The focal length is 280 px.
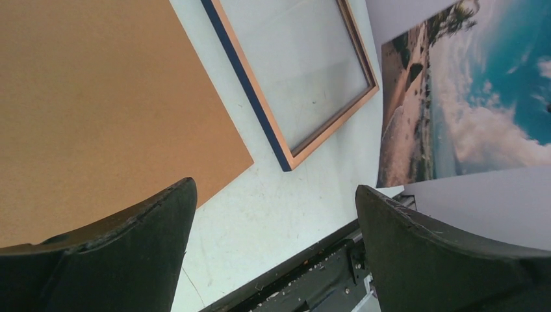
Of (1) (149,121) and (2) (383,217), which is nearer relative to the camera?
(2) (383,217)

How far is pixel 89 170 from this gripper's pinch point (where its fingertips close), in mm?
206

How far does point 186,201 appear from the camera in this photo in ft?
0.438

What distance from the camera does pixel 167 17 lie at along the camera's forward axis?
341 millimetres

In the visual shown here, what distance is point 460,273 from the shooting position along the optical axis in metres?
0.063

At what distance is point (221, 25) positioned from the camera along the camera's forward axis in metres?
0.386

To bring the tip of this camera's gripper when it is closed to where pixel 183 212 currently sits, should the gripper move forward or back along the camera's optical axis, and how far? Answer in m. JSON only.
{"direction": "back", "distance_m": 0.018}

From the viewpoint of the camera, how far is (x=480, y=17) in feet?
1.294

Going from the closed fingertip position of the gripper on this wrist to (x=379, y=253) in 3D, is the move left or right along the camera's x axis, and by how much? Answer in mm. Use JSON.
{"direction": "right", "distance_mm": 43}

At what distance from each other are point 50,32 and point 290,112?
0.330m

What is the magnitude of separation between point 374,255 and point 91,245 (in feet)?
0.336

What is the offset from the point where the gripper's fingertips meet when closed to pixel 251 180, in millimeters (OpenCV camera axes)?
(-36, 16, 254)

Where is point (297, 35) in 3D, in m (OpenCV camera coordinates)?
(0.040, -0.234, 0.535)

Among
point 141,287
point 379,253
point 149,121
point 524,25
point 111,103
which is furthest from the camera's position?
point 524,25

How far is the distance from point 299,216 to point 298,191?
0.138ft

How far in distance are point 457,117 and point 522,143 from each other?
0.292ft

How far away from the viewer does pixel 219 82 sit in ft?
1.270

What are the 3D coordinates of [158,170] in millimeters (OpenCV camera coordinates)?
(-131, 15, 306)

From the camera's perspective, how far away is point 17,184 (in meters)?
0.224

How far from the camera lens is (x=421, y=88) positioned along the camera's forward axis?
43.4 cm

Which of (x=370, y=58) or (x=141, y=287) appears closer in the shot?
(x=141, y=287)

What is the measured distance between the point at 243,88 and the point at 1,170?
0.283m

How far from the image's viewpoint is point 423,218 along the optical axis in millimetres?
94

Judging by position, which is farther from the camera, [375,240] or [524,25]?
[524,25]

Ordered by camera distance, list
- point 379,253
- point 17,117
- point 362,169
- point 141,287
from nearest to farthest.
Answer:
1. point 141,287
2. point 379,253
3. point 17,117
4. point 362,169

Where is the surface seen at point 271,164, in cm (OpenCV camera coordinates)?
(-0.8, 1.1, 43.9)

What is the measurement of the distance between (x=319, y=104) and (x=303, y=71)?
0.071 meters
